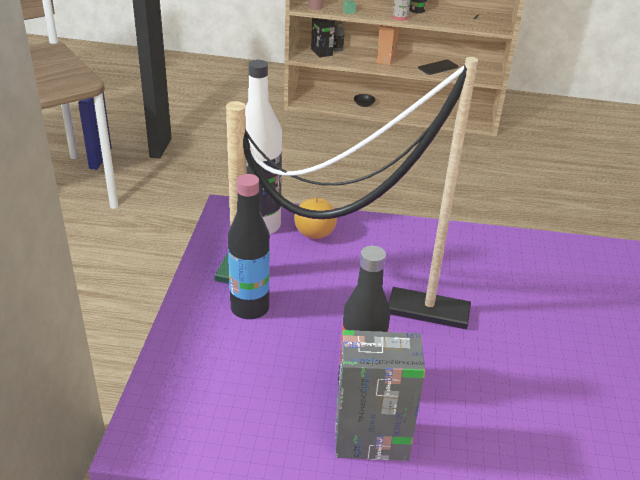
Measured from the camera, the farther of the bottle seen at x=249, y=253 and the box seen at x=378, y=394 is the bottle.
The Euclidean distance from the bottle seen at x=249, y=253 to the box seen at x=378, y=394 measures 30 cm.
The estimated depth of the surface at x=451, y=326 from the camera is 116 cm.
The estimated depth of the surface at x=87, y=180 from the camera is 279 cm.
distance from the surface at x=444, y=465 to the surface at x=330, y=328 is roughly 28 cm
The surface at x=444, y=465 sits 96 cm from the camera.
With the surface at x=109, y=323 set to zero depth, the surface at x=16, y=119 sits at -93 cm.
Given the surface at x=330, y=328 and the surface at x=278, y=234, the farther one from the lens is the surface at x=278, y=234.
